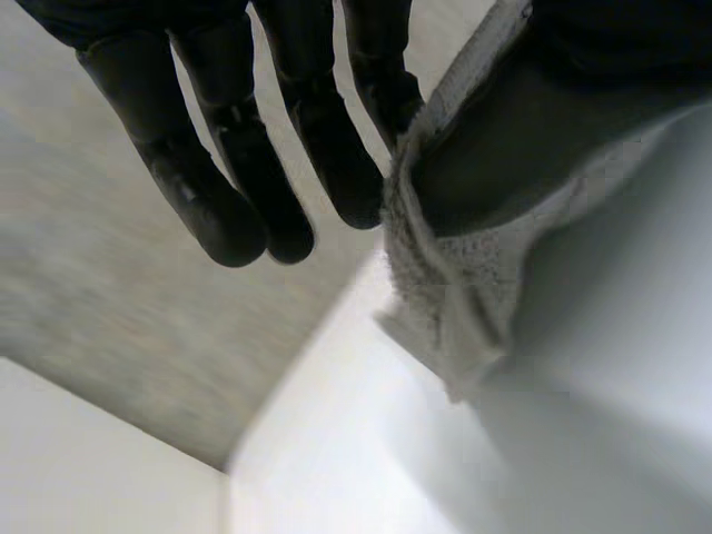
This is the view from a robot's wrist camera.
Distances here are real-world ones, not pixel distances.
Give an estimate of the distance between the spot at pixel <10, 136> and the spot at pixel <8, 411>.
323 mm.

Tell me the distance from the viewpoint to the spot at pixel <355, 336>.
537 mm.

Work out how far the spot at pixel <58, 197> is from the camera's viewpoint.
544 mm.

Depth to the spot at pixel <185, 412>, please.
616 mm.

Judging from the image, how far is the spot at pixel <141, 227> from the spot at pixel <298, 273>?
220 mm.

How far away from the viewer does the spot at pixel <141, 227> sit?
577 mm.

